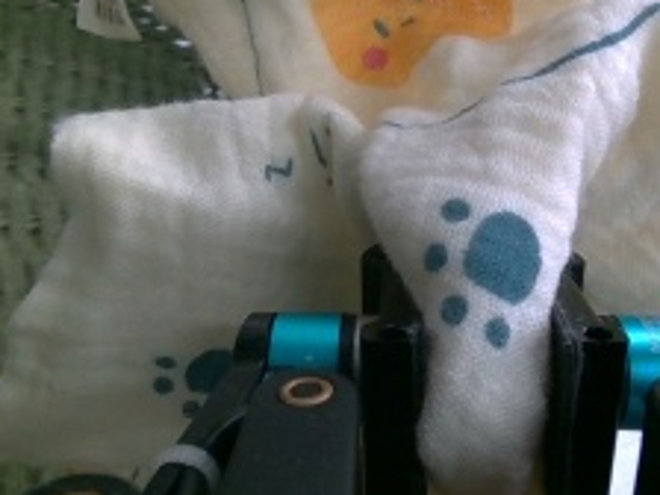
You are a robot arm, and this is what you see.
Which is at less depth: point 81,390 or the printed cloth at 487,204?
the printed cloth at 487,204
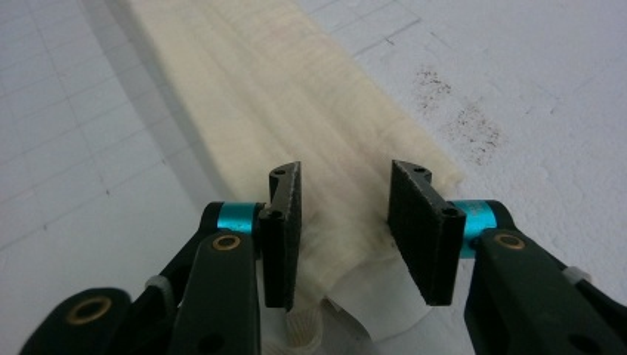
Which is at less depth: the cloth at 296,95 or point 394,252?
point 394,252
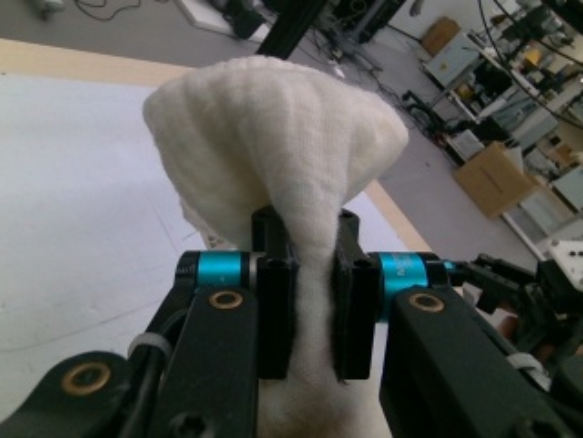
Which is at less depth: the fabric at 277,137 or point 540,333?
the fabric at 277,137
